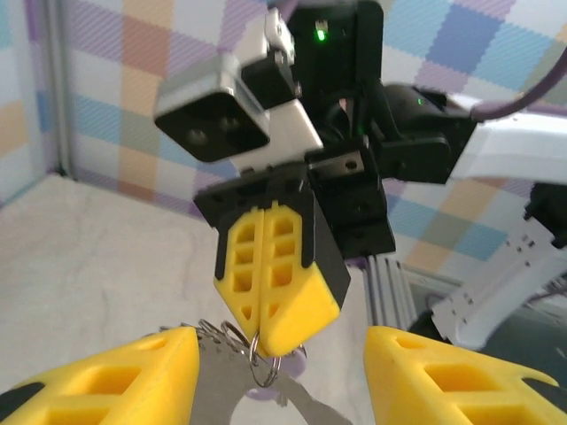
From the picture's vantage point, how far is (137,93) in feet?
2.263

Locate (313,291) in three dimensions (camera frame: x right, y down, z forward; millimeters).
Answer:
(14, 32, 143)

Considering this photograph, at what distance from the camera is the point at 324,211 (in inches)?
7.57

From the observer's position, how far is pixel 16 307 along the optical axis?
0.491 m

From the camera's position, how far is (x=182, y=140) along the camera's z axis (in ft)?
0.537

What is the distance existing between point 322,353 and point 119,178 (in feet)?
1.946

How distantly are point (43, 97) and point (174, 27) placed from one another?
0.302 m

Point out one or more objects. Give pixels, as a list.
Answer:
- key (264, 391)

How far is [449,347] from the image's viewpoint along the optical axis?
7.6 cm

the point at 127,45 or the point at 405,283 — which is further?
the point at 405,283

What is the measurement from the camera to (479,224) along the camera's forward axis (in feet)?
2.484

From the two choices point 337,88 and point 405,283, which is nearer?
point 337,88

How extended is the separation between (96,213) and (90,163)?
0.585 feet

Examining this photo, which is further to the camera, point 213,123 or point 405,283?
point 405,283

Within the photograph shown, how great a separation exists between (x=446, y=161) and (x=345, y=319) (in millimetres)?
469

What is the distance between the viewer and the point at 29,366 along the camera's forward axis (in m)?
0.437

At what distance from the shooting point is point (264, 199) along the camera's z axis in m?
0.176

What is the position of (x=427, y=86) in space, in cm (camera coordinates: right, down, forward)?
(26.6, -22.8, 61.7)
